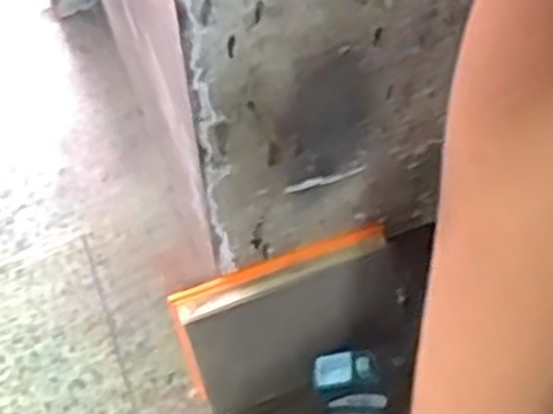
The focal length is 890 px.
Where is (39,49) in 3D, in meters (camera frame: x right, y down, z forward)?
(-0.412, -0.274, 1.533)

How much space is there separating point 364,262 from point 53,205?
513 mm

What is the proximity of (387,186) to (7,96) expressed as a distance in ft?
2.336

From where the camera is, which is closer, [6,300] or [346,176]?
[346,176]

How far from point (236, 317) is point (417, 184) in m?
0.282

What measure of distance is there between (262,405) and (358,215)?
0.970ft

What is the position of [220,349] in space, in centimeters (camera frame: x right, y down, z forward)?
(-7.1, 18.1, 112.2)

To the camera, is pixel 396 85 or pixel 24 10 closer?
pixel 396 85

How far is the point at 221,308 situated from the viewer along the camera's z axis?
1105 millimetres

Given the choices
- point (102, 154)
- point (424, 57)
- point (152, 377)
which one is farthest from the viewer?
point (102, 154)

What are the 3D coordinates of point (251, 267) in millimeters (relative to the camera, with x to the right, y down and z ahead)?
(-32, 77, 1133)

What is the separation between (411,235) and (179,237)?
0.355 meters

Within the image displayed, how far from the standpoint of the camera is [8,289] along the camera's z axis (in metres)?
1.304

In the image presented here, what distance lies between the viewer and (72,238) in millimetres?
1342

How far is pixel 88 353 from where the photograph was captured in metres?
1.259

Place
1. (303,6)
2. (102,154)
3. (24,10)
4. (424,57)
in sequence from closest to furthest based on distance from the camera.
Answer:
(303,6) < (424,57) < (102,154) < (24,10)

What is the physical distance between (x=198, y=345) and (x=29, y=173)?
18.40 inches

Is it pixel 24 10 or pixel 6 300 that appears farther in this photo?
pixel 24 10

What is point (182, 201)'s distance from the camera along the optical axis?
53.17 inches

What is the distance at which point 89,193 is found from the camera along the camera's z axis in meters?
1.375

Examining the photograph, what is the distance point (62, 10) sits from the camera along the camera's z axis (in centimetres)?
148.6

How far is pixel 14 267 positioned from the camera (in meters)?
1.319

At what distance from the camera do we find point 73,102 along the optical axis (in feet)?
4.929
